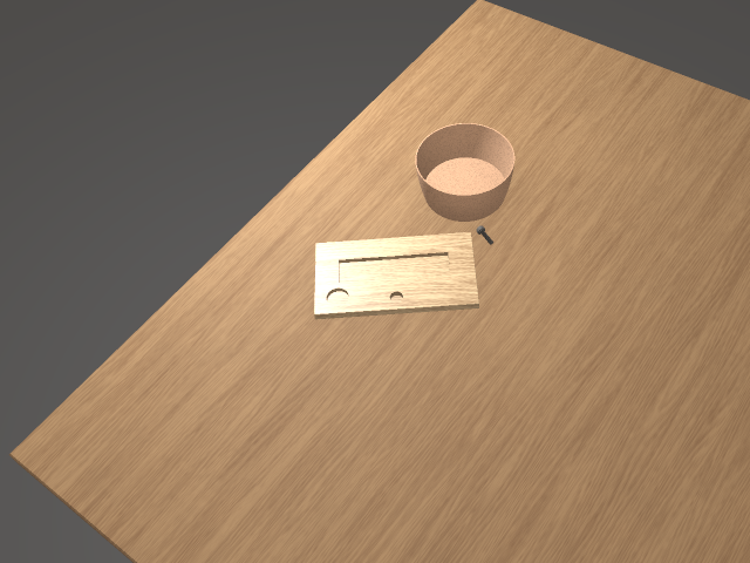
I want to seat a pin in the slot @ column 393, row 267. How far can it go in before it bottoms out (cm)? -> 0.7
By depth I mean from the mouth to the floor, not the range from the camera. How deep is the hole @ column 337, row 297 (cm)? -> 0.7
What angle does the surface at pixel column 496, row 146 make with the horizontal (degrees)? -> 83
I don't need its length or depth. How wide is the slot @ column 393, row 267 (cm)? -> 3.6
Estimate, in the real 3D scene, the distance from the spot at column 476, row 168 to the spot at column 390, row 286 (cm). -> 23.3
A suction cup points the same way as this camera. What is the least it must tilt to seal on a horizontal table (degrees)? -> 36
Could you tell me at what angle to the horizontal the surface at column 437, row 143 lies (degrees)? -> 83
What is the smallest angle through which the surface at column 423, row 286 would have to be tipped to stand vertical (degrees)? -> 90
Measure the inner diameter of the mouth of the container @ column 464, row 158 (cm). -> 12.8
